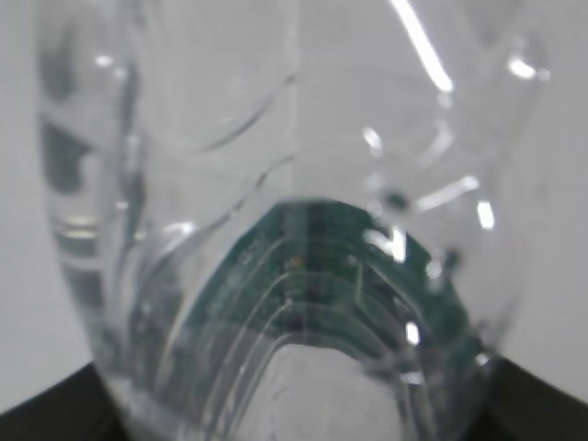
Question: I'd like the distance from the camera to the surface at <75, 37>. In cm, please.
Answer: 28.1

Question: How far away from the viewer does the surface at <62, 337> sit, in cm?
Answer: 35.0

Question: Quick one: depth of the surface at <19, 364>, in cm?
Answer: 31.0

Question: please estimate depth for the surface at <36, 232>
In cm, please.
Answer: 30.3

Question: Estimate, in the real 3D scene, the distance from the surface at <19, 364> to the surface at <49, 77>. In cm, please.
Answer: 19.3

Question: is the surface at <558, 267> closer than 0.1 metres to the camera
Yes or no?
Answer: No

